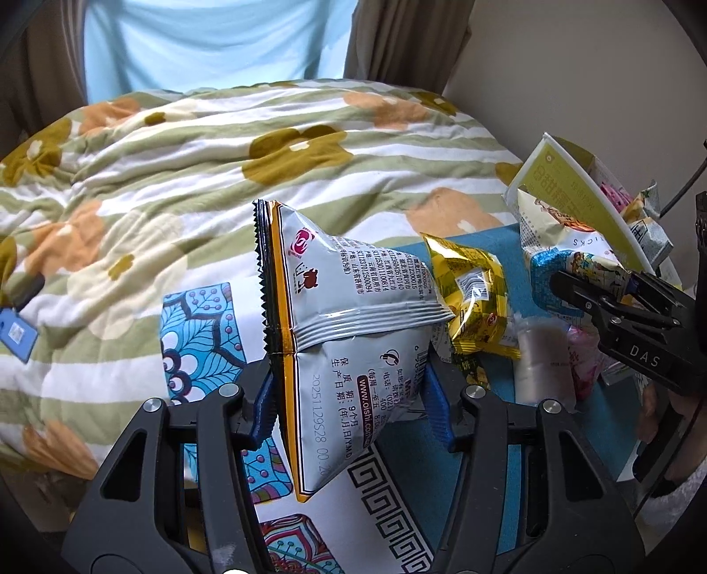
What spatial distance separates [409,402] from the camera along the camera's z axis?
0.10 meters

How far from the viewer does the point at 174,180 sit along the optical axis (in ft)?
1.67

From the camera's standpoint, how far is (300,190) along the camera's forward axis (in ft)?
1.74

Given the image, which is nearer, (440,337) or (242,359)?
(440,337)

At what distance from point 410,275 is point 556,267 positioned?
12.3cm

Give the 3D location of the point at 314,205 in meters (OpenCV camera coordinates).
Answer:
(-0.075, -0.126, 0.509)

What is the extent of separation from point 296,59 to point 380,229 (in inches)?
41.18

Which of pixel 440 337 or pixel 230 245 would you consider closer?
pixel 440 337

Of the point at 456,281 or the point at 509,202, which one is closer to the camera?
the point at 456,281

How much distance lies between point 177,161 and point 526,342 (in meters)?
0.76

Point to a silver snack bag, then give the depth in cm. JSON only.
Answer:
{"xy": [353, 309], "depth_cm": 8.8}

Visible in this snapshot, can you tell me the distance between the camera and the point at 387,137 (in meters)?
0.73

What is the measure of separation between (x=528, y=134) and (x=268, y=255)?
123.9 centimetres

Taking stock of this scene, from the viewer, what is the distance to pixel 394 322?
0.09m

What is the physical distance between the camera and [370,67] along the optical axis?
40.51 inches

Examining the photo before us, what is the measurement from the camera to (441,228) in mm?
556

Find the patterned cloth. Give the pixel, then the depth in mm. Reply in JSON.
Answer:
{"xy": [199, 326], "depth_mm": 186}

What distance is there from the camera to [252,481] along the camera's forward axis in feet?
0.44

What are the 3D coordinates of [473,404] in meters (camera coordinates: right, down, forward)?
(0.036, 0.040, 0.068)
